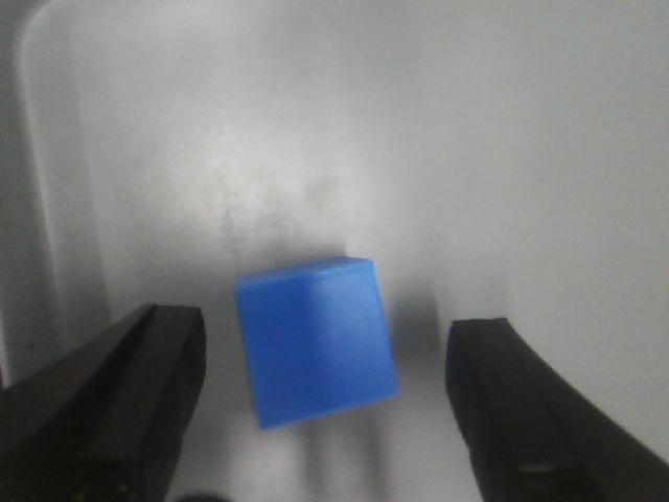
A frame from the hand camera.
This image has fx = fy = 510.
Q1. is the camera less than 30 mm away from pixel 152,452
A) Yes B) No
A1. B)

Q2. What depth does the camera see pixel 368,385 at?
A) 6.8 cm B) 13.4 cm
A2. B)

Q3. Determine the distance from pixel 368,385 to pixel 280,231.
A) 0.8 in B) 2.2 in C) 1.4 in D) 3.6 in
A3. B)

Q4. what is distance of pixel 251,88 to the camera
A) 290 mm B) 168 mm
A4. B)

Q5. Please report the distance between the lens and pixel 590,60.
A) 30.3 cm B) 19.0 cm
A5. B)

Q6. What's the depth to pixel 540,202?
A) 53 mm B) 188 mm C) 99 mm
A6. B)

